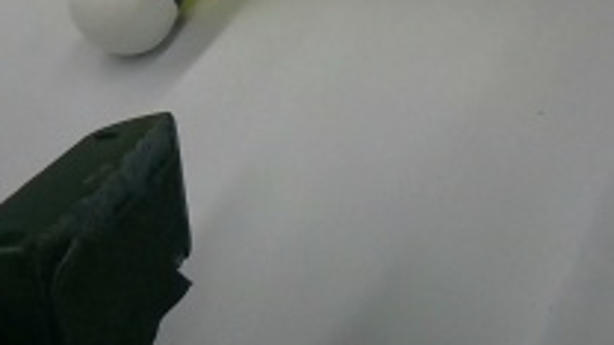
Looking through the camera, the spot at pixel column 464, row 148 is about 0.134 metres away.
By my estimate, the spot at pixel column 388, row 231 is 0.127 metres from the camera.
By my estimate, the spot at pixel column 72, row 60 is 0.178 metres from the camera.
Between the spot at pixel column 90, row 225 and the spot at pixel column 30, row 154, the one lying at greater depth is the spot at pixel column 30, row 154.
Looking through the camera, the spot at pixel column 69, row 343 is about 0.072 metres away.
In camera coordinates, the spot at pixel column 444, row 104 has a depth of 0.142 metres.
The distance separating the spot at pixel column 30, row 154 and the spot at pixel column 90, row 225 is roughly 0.093 metres.
Going straight from the spot at pixel column 388, row 231 to the spot at pixel column 72, row 60 covers 0.102 metres.
